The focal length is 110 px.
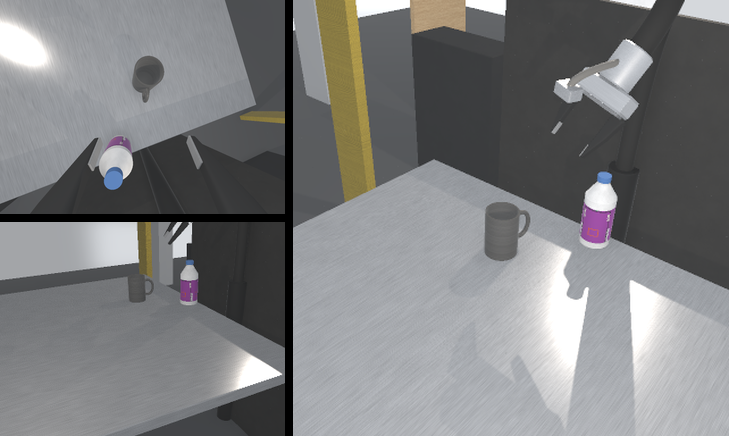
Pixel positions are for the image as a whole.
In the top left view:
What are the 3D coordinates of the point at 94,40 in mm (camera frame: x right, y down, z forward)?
(-151, -212, 342)

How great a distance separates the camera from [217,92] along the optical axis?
40.2 centimetres

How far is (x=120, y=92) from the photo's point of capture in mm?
349

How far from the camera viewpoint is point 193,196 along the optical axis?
1.575 ft

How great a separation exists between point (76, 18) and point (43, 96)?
0.257 meters

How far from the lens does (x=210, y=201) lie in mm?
438

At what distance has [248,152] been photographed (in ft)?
4.471

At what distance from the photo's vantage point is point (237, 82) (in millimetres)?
416

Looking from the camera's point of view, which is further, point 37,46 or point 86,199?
point 86,199

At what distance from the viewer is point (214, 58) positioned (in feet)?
1.326

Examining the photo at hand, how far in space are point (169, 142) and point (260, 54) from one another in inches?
66.08

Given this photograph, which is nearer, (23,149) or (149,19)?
(23,149)

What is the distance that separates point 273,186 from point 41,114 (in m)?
0.857

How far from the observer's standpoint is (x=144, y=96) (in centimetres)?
33.0

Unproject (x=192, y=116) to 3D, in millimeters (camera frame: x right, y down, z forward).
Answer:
(176, 32, 384)

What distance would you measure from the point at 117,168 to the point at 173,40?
0.422 m

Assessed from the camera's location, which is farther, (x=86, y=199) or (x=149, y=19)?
(x=86, y=199)
